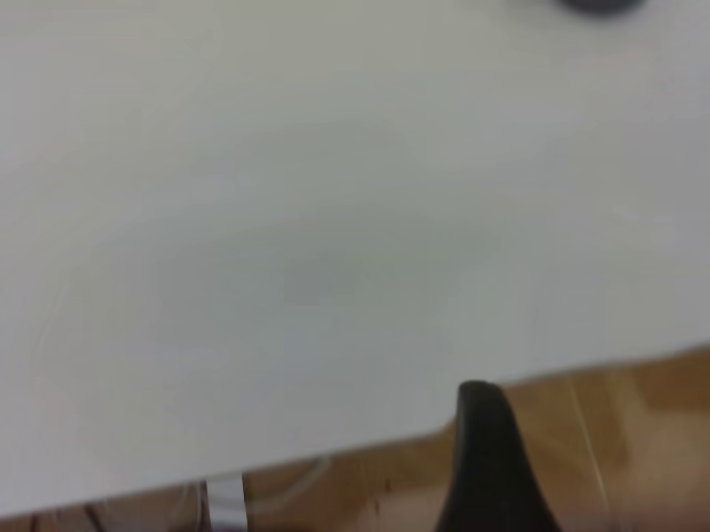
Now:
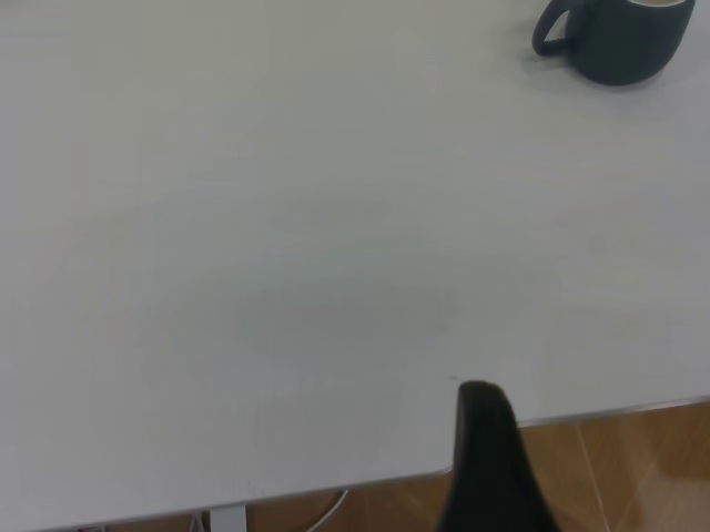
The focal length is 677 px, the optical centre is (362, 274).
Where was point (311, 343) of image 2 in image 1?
[293, 307]
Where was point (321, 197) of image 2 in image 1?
[297, 154]
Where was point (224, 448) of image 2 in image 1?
[209, 419]
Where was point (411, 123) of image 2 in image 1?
[388, 70]
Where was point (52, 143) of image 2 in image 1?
[9, 105]
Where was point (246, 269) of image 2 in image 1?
[222, 233]
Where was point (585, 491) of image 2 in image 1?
[572, 431]
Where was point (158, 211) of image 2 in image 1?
[125, 174]
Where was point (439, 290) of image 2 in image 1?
[424, 248]
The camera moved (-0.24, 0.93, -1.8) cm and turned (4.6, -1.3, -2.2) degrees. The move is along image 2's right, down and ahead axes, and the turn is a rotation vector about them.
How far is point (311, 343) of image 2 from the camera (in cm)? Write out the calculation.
Match in image 1: (293, 307)
Lens distortion: small
Without the rotation = (293, 307) rotated by (-4.6, 1.3, 2.2) degrees = (306, 359)
Parallax in y = 359 − 343 = 16 px
Pixels from centre = 359 − 274 = 85 px
Depth = (focal length × move down − pixels from centre × move ahead) ÷ parallax = (677 × 0.93 − 85 × (-1.8)) ÷ 16 = (629.61 − (-153)) ÷ 16 = 782.61 ÷ 16 = 48.9 cm
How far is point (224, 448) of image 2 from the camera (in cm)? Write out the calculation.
Match in image 1: (209, 419)
Lens distortion: small
Without the rotation = (209, 419) rotated by (-4.6, 1.3, 2.2) degrees = (216, 470)
Parallax in y = 470 − 448 = 22 px
Pixels from centre = 470 − 274 = 196 px
Depth = (focal length × move down − pixels from centre × move ahead) ÷ parallax = (677 × 0.93 − 196 × (-1.8)) ÷ 22 = (629.61 − (-352.8)) ÷ 22 = 982.41 ÷ 22 = 44.7 cm
